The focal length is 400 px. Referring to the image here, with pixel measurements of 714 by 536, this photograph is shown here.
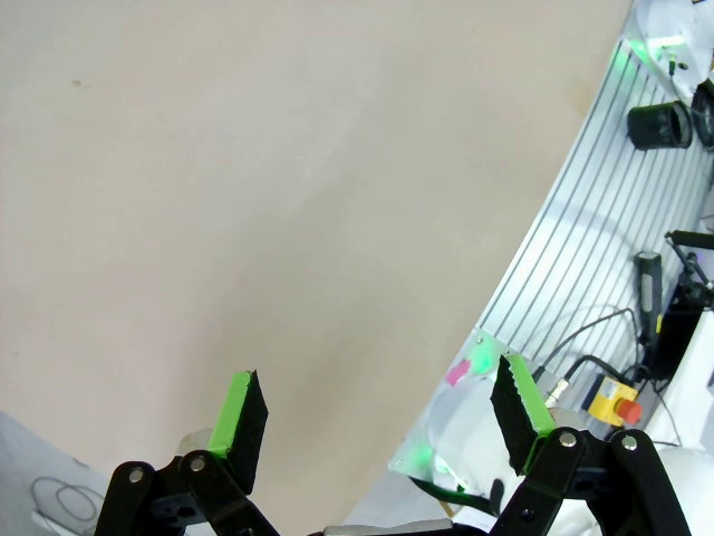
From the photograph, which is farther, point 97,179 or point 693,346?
point 693,346

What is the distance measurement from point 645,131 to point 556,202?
23.7 centimetres

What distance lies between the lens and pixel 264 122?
0.310 m

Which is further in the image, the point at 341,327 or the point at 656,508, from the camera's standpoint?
the point at 341,327

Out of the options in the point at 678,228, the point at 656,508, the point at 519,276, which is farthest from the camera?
the point at 678,228

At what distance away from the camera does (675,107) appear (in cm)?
48.2

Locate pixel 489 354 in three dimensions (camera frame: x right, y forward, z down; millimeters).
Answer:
(188, 549, 115)

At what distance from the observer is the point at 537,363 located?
0.580 metres

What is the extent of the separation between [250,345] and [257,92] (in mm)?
214

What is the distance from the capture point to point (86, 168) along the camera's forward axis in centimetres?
28.0

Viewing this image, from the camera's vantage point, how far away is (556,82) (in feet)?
1.190

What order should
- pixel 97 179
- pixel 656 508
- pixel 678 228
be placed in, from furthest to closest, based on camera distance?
pixel 678 228 → pixel 97 179 → pixel 656 508

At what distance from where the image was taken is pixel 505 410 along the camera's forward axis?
0.120 metres

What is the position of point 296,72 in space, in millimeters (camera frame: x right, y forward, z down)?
(-51, 308, -169)

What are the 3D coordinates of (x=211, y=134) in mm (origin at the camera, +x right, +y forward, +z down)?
(-118, 301, -113)

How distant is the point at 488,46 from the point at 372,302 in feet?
0.897

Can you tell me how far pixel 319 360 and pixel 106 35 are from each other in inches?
13.89

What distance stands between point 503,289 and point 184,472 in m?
0.521

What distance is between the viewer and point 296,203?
326 millimetres

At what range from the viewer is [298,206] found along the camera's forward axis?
327 mm

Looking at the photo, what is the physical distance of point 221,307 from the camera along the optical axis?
1.069 ft

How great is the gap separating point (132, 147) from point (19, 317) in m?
0.194

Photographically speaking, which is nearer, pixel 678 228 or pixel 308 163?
pixel 308 163
